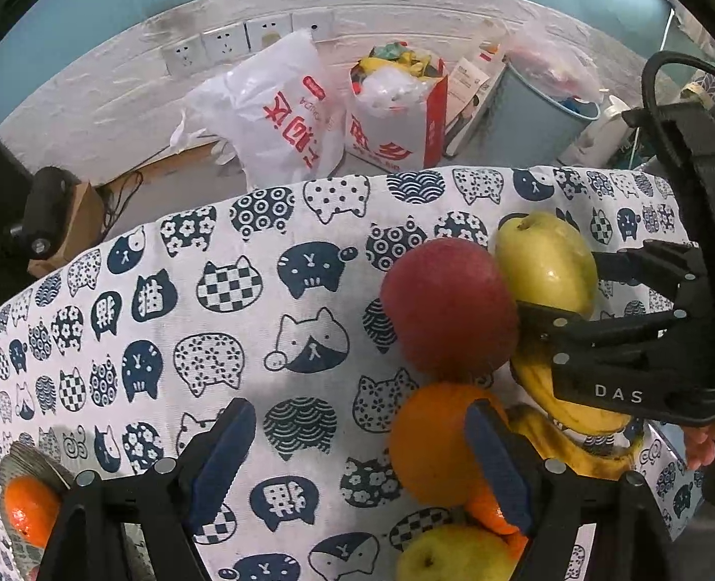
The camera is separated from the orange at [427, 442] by 120 millimetres.
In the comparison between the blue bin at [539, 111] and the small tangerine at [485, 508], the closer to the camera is the small tangerine.
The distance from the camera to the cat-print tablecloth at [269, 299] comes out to 178 millimetres.
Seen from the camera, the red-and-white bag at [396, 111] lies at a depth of 434 millimetres.
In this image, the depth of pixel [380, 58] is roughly 461 millimetres.
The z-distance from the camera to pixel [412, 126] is 468 millimetres.
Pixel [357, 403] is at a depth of 169 millimetres.
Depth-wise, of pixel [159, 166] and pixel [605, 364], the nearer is pixel [605, 364].
